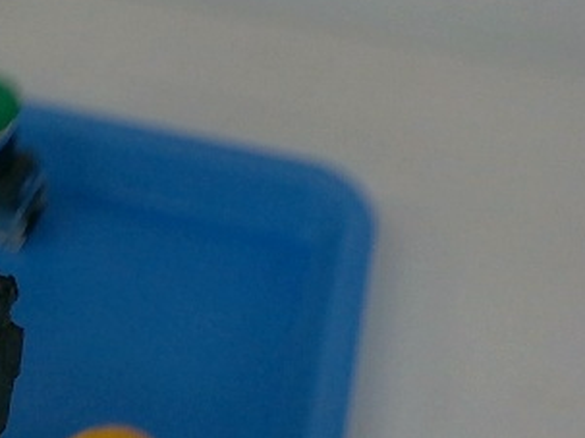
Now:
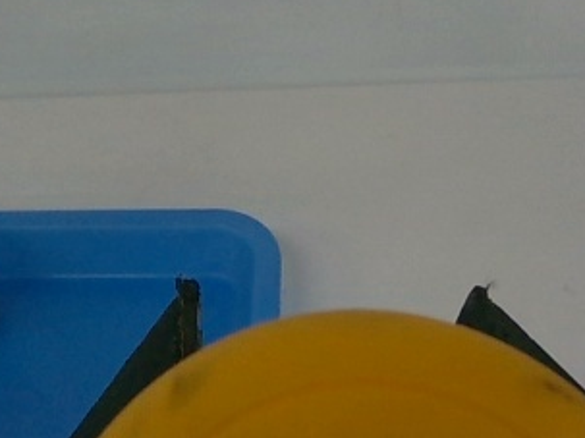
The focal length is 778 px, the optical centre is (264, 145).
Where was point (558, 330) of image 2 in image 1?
out of view
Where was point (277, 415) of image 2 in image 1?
moved
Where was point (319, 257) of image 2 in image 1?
[411, 237]
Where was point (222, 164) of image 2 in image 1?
[318, 110]
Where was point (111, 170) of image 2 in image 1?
[195, 90]
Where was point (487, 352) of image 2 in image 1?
on the gripper
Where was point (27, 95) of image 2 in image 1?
out of view
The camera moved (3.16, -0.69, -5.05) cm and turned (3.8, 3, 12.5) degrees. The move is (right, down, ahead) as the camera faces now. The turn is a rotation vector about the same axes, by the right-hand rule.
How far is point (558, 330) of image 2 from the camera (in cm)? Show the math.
Match in image 1: out of view, so can't triangulate
Depth ~ 38.1 cm
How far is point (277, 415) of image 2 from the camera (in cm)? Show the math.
Match in image 1: it moved, so can't triangulate
Depth ~ 7.1 cm
